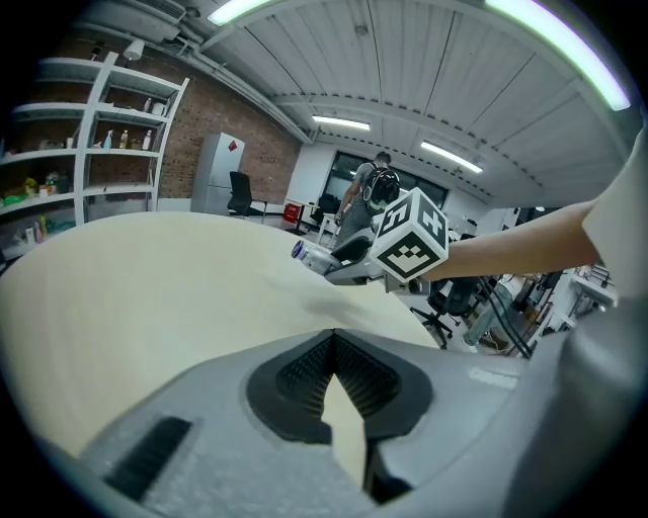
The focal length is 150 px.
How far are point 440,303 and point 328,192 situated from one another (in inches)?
166.65

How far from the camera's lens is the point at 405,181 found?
3936 millimetres

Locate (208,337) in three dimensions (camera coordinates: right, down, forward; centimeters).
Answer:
(-14.9, 10.2, 14.8)

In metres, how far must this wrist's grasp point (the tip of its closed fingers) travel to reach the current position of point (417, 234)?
0.109

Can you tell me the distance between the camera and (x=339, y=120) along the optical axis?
2310 millimetres

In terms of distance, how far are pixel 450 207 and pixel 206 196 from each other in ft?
18.037

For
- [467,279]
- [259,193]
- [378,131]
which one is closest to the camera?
[467,279]

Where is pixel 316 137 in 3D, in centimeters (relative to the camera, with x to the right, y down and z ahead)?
(-37.1, -364.4, 399.2)

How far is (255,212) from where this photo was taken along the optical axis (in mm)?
2273

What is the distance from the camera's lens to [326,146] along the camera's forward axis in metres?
4.091

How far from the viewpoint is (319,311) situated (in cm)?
27.6

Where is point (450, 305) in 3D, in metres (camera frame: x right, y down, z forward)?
(1.201, 0.489, 1.243)

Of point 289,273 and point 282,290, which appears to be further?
point 289,273

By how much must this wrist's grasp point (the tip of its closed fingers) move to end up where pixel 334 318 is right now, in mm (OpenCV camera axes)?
(3, 63, 162)

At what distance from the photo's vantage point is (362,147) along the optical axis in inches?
147.01

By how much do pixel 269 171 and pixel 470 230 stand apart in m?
5.401

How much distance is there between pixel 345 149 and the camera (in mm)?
3982

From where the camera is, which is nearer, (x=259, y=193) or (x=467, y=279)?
(x=467, y=279)

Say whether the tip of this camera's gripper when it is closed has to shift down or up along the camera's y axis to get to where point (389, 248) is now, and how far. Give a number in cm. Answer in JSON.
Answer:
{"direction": "up", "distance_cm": 6.1}

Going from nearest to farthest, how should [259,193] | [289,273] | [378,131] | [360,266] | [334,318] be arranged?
[360,266] → [334,318] → [289,273] → [378,131] → [259,193]

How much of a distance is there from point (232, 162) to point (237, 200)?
709 millimetres

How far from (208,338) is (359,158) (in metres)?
5.076

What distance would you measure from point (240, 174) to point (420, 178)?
176.76 inches

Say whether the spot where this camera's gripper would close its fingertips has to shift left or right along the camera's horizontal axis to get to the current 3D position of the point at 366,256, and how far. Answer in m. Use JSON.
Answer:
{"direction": "right", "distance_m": 0.049}

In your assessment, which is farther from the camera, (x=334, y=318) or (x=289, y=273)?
(x=289, y=273)

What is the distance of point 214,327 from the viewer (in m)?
0.164

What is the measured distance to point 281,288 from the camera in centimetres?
29.8
